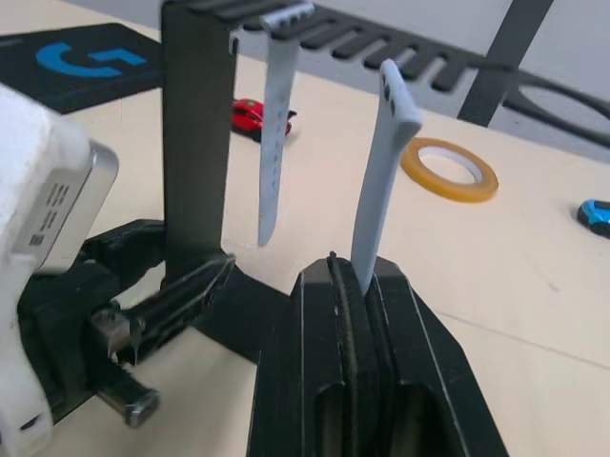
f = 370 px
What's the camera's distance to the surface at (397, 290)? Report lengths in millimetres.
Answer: Somewhere near 71 millimetres.
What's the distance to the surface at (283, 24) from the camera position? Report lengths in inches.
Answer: Around 4.4 inches.
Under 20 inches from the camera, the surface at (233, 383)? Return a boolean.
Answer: True
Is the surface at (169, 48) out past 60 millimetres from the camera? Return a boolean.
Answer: True
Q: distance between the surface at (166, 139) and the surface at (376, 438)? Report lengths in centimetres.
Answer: It's about 12.5 centimetres.
